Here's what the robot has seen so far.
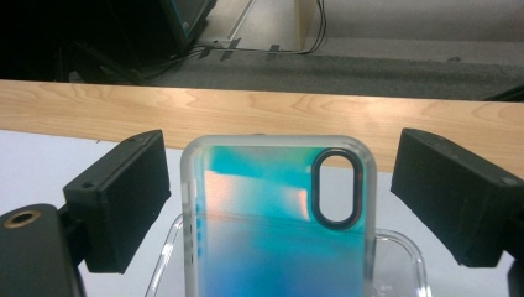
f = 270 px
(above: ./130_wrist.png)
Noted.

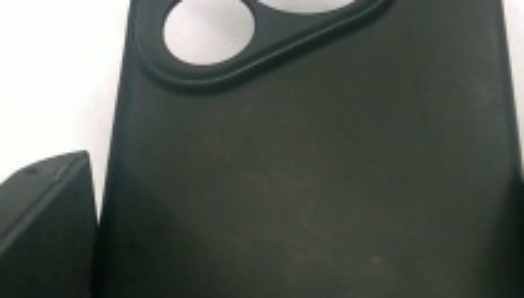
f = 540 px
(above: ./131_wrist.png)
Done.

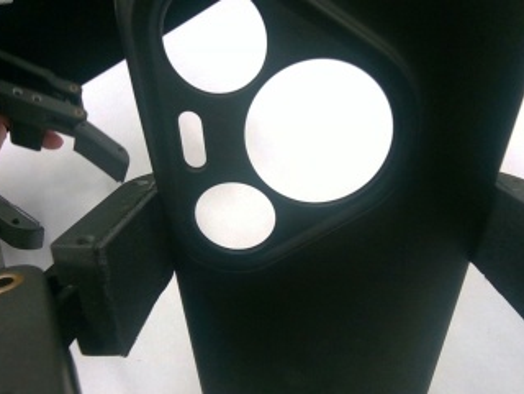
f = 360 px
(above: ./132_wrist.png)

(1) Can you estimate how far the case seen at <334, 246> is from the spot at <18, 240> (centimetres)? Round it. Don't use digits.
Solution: eighteen centimetres
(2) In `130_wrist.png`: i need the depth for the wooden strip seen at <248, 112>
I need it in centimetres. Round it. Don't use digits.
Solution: twenty-nine centimetres
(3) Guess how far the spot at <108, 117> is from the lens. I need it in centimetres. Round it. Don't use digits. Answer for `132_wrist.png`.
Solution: forty centimetres
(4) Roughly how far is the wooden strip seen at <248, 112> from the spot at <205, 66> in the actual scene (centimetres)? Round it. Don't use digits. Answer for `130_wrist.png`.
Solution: one hundred thirty-five centimetres
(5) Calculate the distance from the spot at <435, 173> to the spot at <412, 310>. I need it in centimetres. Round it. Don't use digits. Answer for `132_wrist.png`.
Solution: four centimetres
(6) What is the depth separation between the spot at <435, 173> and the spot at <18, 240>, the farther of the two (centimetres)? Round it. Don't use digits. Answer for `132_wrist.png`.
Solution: twelve centimetres
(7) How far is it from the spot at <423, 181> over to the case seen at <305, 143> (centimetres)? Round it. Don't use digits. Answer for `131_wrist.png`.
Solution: two centimetres
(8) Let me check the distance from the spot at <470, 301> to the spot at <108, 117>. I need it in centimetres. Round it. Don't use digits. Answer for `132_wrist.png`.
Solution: thirty-eight centimetres
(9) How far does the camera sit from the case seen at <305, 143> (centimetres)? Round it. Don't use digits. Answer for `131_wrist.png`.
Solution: nine centimetres
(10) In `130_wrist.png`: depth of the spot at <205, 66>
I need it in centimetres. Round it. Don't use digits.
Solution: one hundred fifty-three centimetres
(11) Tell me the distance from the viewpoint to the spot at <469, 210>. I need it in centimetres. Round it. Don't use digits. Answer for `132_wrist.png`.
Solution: eight centimetres
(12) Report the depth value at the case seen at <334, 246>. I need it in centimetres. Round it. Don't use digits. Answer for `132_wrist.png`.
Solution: eight centimetres
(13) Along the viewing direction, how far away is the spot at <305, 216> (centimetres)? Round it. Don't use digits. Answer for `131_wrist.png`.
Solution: nine centimetres
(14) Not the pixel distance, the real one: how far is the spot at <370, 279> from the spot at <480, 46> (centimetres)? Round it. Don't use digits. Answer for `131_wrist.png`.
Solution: five centimetres
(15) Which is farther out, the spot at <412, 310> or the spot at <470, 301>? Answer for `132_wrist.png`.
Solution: the spot at <470, 301>
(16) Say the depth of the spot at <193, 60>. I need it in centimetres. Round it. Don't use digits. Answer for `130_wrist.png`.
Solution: one hundred fifty-eight centimetres
